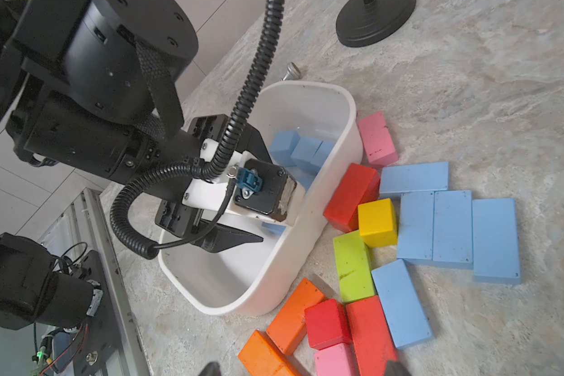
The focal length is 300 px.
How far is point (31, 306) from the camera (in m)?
0.37
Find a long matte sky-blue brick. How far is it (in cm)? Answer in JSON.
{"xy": [494, 212], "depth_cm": 24.3}
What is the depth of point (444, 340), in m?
0.23
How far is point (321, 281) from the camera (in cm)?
30.3
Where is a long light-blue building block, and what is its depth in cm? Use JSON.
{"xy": [406, 178], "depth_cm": 29.2}
